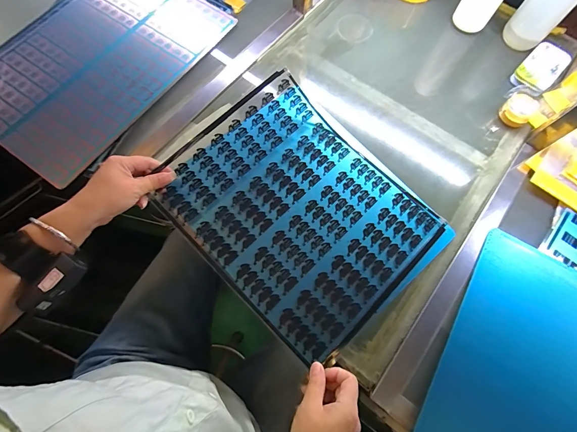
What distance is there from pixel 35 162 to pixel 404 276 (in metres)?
0.587

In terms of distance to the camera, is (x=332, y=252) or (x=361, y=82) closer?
(x=332, y=252)

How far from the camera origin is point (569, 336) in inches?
16.51

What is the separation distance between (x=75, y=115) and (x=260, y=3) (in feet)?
1.375

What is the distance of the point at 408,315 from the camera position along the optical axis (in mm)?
421

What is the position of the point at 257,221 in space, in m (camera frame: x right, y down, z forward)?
(-0.048, 0.009, 0.455)

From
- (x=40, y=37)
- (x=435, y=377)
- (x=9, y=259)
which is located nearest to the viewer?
(x=9, y=259)

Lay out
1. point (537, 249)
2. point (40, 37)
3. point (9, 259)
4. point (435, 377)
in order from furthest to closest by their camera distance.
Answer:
point (40, 37) → point (537, 249) → point (435, 377) → point (9, 259)

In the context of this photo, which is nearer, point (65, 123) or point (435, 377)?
point (435, 377)

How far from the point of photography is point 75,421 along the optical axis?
0.664ft

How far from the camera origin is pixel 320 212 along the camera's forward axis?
464 millimetres

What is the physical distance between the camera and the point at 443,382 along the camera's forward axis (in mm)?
391

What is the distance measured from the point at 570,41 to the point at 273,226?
707mm

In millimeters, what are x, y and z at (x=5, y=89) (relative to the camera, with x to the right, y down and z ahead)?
(-471, -212, 492)

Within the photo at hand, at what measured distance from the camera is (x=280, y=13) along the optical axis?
0.592 meters

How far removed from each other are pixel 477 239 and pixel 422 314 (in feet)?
0.482

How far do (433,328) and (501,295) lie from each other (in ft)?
0.391

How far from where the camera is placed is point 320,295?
1.383ft

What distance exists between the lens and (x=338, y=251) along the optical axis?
444 millimetres

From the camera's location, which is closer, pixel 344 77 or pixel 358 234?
pixel 358 234

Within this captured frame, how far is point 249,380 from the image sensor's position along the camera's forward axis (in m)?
0.513

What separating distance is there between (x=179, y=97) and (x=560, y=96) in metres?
0.693

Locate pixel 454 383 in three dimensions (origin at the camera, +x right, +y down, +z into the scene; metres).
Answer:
(0.221, 0.223, 0.392)
